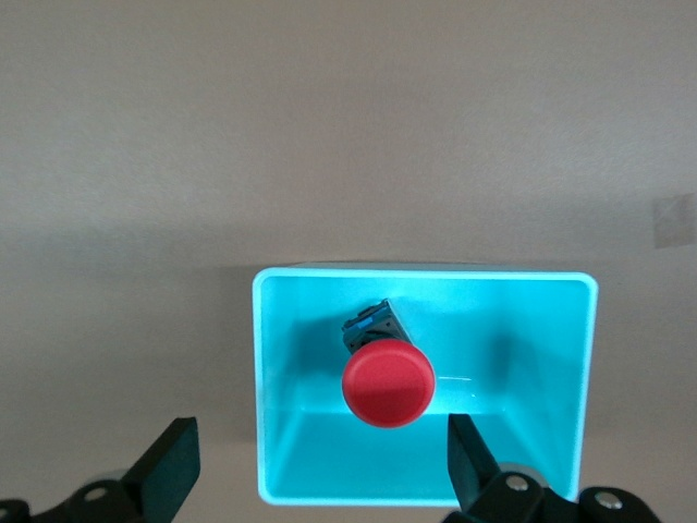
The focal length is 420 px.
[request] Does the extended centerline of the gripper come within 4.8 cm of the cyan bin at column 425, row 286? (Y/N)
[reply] N
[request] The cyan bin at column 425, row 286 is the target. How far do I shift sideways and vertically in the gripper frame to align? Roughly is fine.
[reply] right: 5 cm / up: 4 cm
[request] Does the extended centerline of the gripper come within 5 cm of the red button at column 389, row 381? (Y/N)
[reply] Y
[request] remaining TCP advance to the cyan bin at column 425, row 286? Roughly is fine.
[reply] 9 cm
